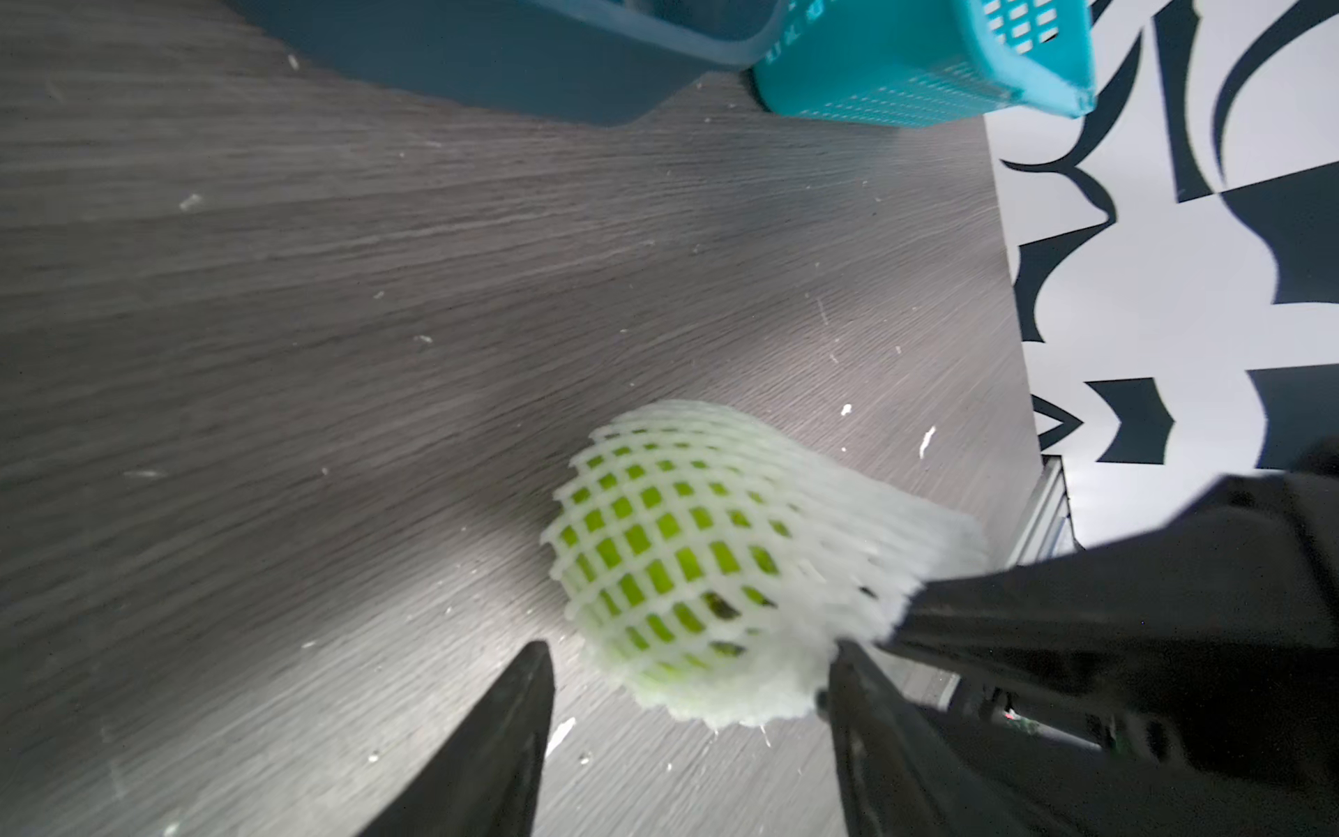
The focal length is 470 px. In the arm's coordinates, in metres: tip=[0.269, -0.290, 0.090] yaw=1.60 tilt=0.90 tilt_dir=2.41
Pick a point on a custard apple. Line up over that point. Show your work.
Custard apple: pixel (674, 559)
Spot straight below the gripper: (533, 596)
Gap right in the image ≈ 0.010 m
Gap up in the image ≈ 0.018 m
Image right, in the arm's axes = (cos(yaw), sin(yaw)) = (cos(1.60), sin(1.60)) = (-0.029, 1.000)
Image up, in the arm's axes = (-sin(yaw), cos(yaw)) = (-1.000, -0.029)
Move = gap right × image right + gap up × image up = 0.010 × (-0.029, 1.000) + 0.018 × (-1.000, -0.029) = (-0.018, 0.009) m
Goal = tip + move = (0.269, -0.290) + (-0.018, 0.009) = (0.251, -0.281) m
Distance to move = √((-0.018)² + 0.009²) = 0.02012 m
Lined up before moving (within 0.02 m)? 0.02012 ≥ 0.02, so no
